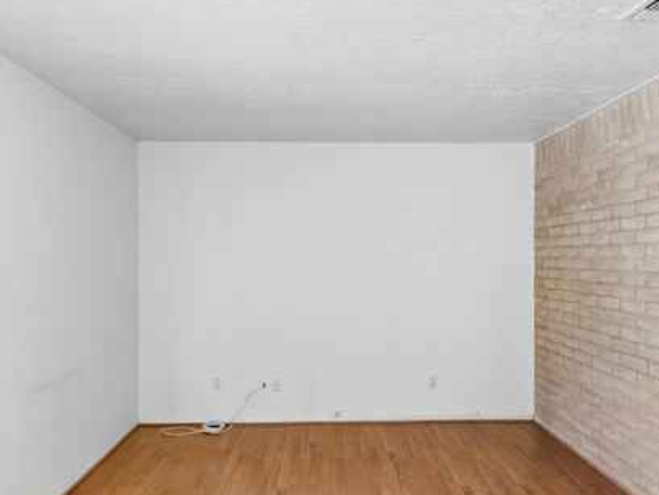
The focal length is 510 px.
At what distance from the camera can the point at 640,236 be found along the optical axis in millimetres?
3125

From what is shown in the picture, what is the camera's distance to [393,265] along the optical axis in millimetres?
4752

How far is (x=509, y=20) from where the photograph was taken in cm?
225

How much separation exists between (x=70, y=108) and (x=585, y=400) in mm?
4181

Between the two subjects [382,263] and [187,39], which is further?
[382,263]

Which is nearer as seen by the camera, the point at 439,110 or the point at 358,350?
the point at 439,110

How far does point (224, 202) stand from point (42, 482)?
261 cm

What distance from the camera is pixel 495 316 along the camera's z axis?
4.75 meters

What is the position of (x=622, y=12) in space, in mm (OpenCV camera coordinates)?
(1246, -997, 2171)

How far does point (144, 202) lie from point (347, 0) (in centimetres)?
322

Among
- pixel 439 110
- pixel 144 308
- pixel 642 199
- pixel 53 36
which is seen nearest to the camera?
pixel 53 36

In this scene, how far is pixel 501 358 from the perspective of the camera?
4.73 m

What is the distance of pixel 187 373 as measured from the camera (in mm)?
4654

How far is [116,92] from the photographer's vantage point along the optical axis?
3279 millimetres

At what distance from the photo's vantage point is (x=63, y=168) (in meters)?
3.29

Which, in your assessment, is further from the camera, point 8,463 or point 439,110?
point 439,110

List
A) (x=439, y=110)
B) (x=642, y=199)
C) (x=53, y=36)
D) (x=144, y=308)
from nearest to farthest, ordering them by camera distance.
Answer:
(x=53, y=36) → (x=642, y=199) → (x=439, y=110) → (x=144, y=308)

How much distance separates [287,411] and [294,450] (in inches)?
26.9

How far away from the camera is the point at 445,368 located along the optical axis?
186 inches

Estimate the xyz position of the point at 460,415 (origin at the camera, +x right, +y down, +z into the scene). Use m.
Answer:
(1.22, 1.57, 4.70)

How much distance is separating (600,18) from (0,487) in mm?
3645

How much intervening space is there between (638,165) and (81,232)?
3677mm

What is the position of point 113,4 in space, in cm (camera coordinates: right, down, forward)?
(-88, -99, 211)
